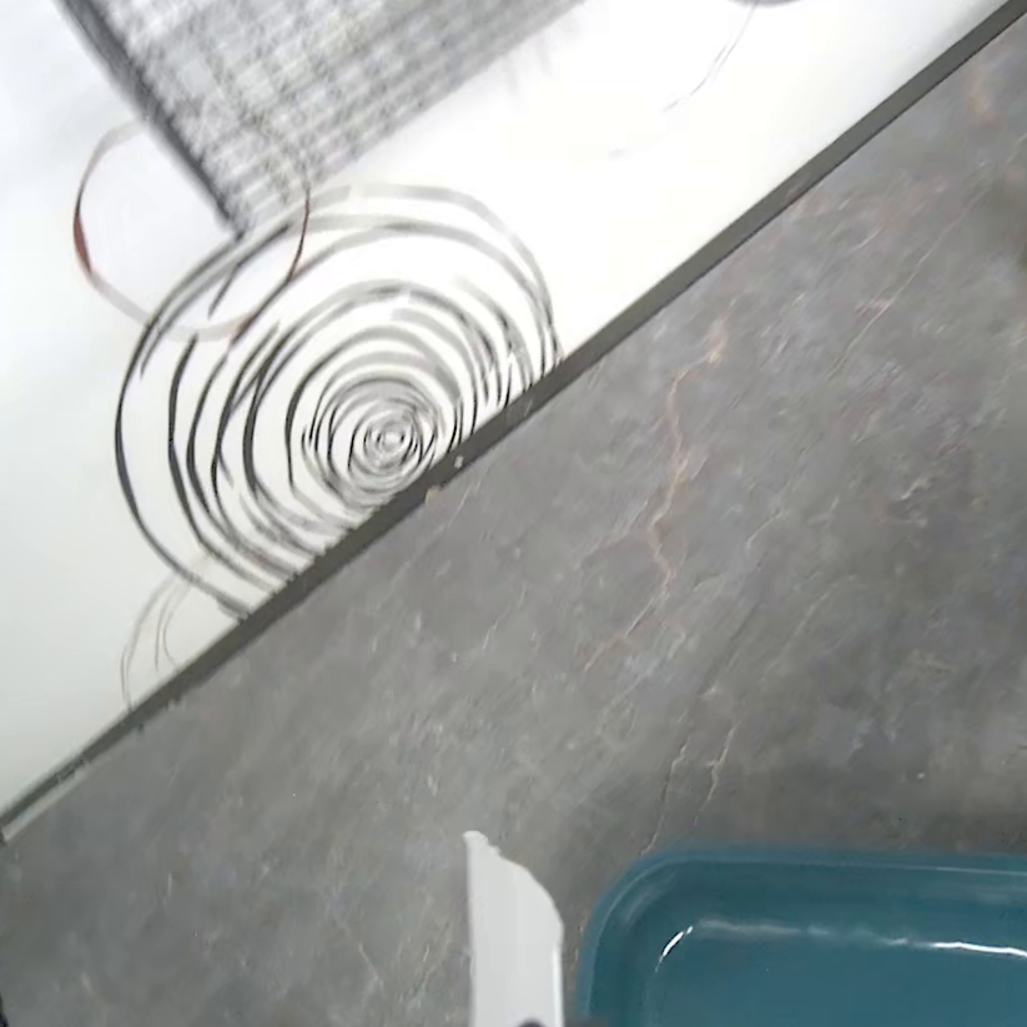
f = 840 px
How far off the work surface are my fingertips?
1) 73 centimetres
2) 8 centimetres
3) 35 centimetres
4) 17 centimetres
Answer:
3
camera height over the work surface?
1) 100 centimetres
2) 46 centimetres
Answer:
2
